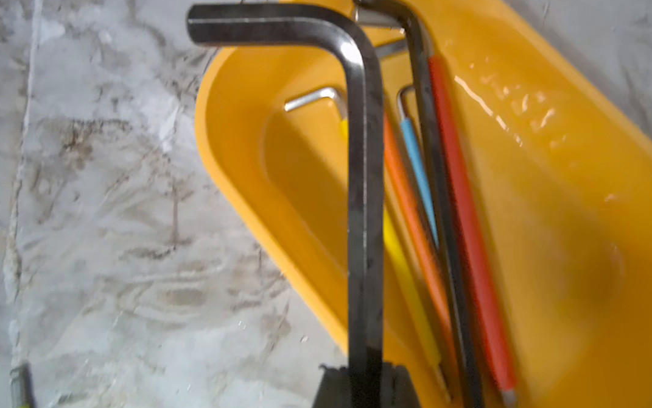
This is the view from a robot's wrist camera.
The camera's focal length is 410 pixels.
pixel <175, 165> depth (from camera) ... 0.267 metres
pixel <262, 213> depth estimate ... 0.201 metres
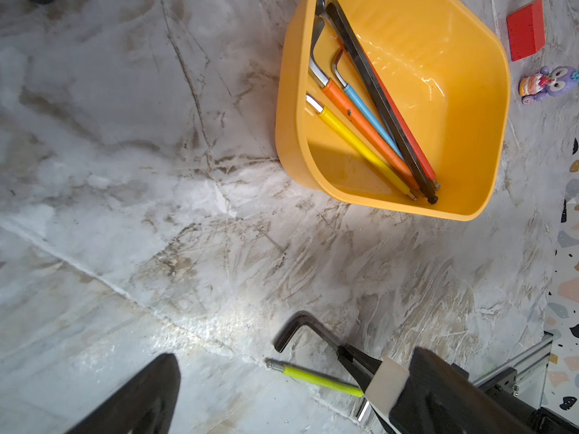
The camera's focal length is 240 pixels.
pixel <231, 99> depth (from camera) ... 0.191 metres
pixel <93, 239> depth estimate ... 0.160 metres
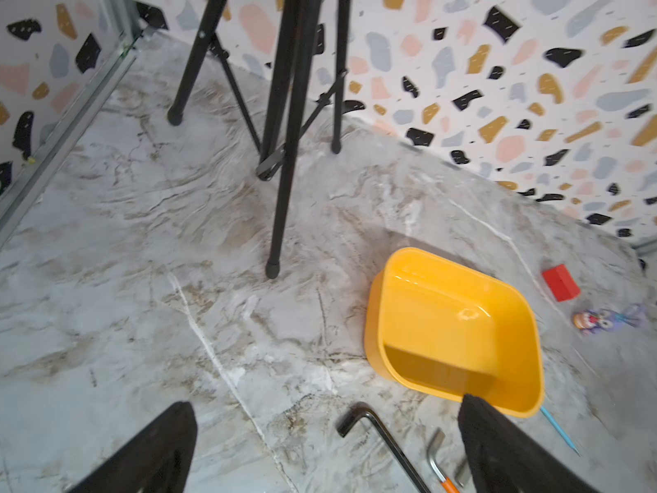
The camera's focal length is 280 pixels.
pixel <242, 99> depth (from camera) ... 0.325 metres
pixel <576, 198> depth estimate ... 0.615 metres
